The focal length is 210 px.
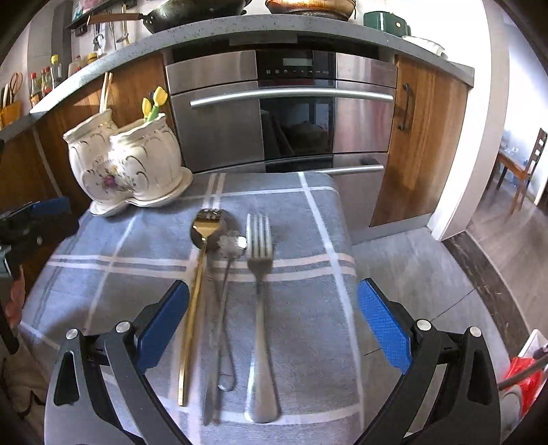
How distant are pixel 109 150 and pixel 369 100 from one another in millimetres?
578

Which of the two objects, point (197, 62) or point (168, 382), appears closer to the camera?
point (168, 382)

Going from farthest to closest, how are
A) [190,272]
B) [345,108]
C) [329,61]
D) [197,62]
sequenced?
1. [345,108]
2. [329,61]
3. [197,62]
4. [190,272]

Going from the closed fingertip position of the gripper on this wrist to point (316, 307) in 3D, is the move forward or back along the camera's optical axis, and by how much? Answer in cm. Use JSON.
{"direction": "forward", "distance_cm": 2.1}

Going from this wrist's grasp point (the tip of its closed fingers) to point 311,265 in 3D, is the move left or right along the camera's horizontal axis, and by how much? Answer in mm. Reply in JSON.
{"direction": "right", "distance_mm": 33}

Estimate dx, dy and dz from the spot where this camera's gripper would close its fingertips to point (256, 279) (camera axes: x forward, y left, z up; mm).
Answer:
(44, 14, -10)

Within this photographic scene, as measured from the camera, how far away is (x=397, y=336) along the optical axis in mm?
62

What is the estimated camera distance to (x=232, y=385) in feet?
0.353

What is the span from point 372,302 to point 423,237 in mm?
1022

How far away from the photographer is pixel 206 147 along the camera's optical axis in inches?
18.48

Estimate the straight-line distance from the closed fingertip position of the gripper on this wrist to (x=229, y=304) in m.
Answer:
0.052

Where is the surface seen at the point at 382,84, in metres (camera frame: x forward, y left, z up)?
(0.418, -0.299, 0.378)

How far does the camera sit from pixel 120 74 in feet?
0.944

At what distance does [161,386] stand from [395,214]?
2.947ft

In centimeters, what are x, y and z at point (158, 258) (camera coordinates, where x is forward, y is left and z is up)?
(19.6, 11.8, -3.6)

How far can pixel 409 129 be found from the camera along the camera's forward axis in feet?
1.695

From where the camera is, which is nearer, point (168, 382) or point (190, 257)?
point (168, 382)

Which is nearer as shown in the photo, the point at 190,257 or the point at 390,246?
the point at 190,257

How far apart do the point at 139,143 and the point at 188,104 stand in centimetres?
26.8

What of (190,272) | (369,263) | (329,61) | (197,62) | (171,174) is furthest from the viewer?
(369,263)

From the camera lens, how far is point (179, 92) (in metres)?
0.366

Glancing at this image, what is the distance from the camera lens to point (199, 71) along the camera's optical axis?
1.133ft

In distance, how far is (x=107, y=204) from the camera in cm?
23.5

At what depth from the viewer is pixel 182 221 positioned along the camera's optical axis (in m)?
0.239

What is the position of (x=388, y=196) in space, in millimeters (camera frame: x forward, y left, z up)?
(688, -429, 100)

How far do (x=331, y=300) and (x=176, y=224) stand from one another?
190 mm

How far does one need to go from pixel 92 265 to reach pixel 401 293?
887mm
